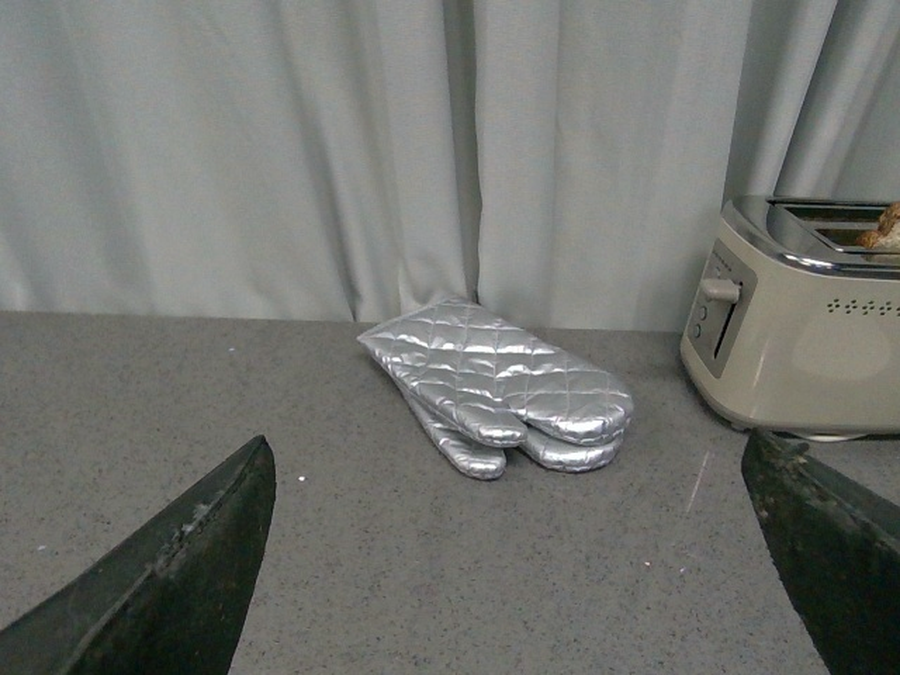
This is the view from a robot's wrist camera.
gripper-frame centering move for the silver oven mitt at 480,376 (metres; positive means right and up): 0.02, -0.23
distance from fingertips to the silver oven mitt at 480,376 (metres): 0.45
